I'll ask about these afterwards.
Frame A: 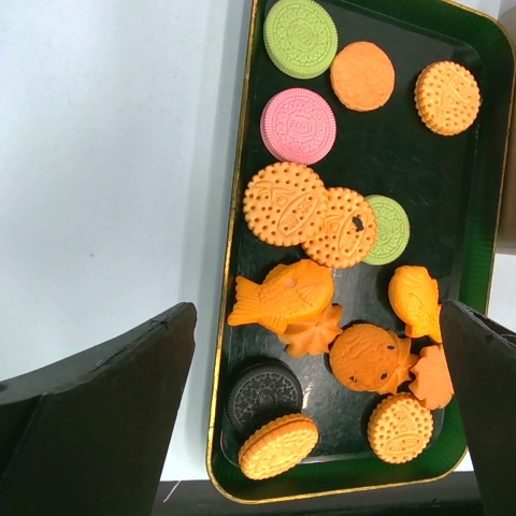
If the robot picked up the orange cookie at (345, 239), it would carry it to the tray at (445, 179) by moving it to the right in the frame.
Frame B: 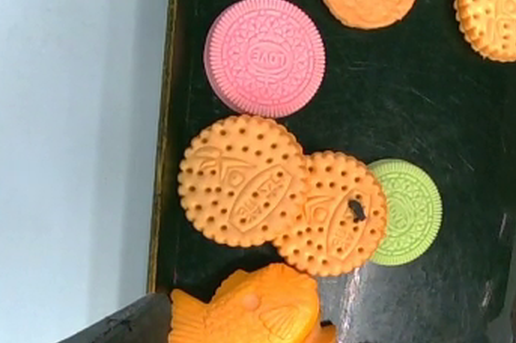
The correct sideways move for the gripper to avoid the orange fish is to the right.
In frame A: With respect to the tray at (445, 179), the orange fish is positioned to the left in the frame.
